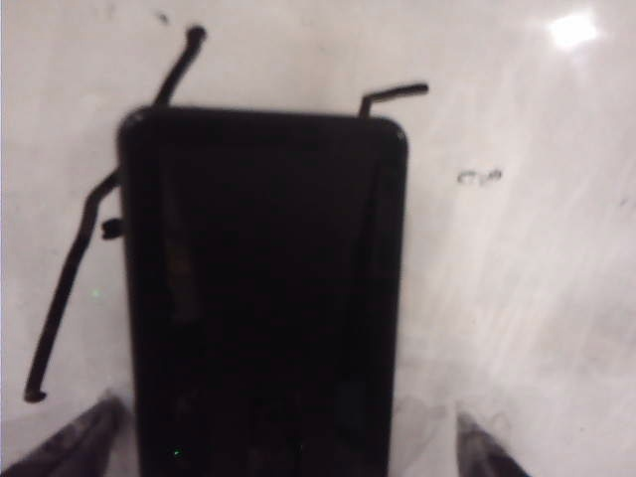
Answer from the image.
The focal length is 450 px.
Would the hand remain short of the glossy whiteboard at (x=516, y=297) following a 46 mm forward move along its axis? no
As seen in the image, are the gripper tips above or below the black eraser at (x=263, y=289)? below
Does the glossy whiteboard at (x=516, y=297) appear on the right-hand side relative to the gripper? yes
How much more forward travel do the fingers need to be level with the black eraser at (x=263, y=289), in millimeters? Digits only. 16
